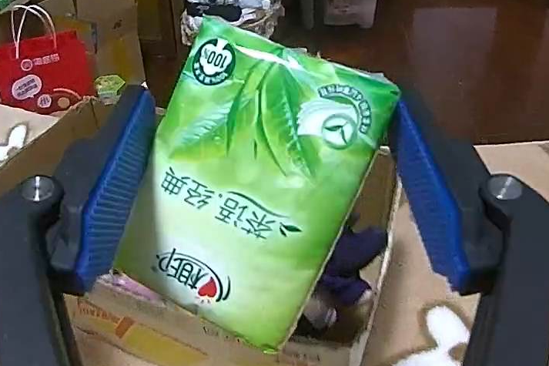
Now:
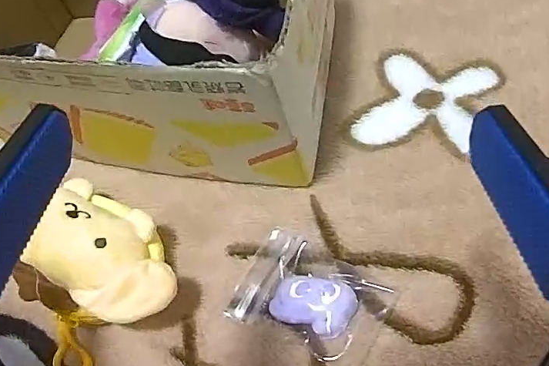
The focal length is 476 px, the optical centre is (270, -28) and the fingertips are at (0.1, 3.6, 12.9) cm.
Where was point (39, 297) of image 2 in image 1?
out of view
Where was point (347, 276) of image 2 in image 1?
out of view
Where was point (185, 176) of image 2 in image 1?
out of view
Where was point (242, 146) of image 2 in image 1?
out of view
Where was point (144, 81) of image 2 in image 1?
[220, 331]
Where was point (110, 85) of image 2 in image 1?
[181, 323]
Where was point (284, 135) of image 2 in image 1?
out of view
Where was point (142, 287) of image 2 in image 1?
out of view
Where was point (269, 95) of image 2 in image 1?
out of view
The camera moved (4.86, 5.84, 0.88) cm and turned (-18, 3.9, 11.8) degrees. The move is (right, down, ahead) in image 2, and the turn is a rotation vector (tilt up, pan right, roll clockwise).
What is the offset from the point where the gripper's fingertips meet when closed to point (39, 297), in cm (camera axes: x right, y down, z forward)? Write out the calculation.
Same point in image 1: out of view, so can't triangulate
Depth ≈ 19.1 cm
Right of the camera ≈ -12.6 cm
Down from the camera ≈ 17.7 cm
From the fingertips = (right, down, depth) − fingertips = (-12.6, 17.7, 19.1) − (0.1, 3.6, 12.9) = (-12.7, 14.1, 6.2) cm
Between the fingers? no
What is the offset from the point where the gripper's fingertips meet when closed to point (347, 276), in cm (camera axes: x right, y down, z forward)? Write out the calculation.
Same point in image 1: out of view, so can't triangulate
Depth ≈ 20.1 cm
Right of the camera ≈ 3.8 cm
Down from the camera ≈ 15.2 cm
From the fingertips = (right, down, depth) − fingertips = (3.8, 15.2, 20.1) − (0.1, 3.6, 12.9) = (3.7, 11.6, 7.2) cm
Between the fingers? no
